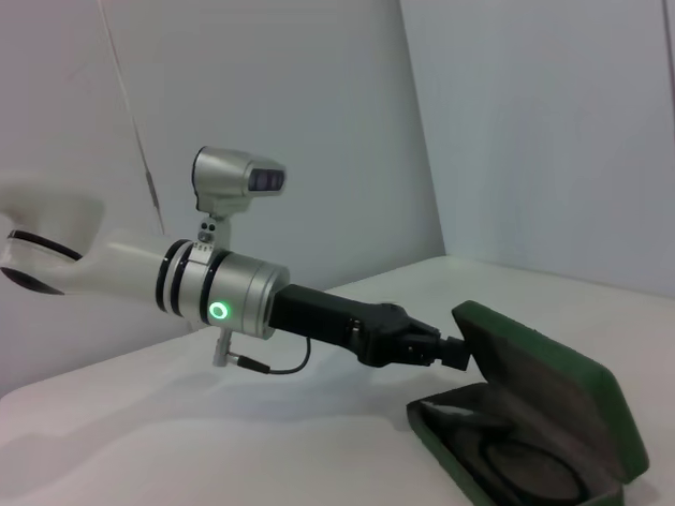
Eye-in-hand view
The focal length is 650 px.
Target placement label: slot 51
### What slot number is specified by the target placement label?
The target placement label specifies slot 51.

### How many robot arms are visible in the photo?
There is one robot arm visible in the photo.

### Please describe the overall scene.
A silver and white robot arm with a black gripper extends from the left across a white surface. Its gripper is close to the raised part of a hinged case at the lower right. Plain, pale walls form the background.

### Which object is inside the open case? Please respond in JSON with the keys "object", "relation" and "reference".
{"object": "black cable-like loop", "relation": "in", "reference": "open case"}

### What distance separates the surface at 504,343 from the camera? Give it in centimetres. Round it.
38

